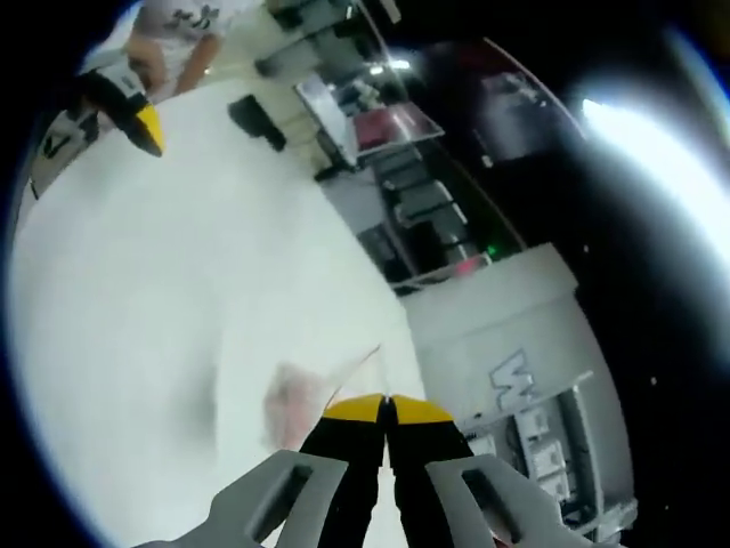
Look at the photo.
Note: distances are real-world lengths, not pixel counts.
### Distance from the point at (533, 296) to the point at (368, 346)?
roughly 94.7 in

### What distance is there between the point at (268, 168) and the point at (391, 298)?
roughly 29.8 in

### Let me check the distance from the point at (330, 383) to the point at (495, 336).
roughly 98.6 in

